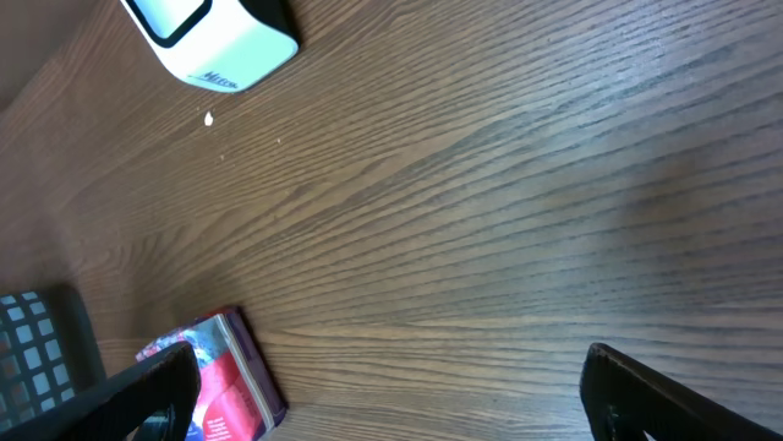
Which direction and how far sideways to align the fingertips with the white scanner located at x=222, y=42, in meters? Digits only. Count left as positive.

+0.11

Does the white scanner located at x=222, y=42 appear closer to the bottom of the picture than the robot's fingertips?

no

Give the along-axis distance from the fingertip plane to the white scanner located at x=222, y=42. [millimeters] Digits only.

212

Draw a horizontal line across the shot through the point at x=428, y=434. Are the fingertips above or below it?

above

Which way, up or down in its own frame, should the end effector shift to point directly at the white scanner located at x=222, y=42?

up

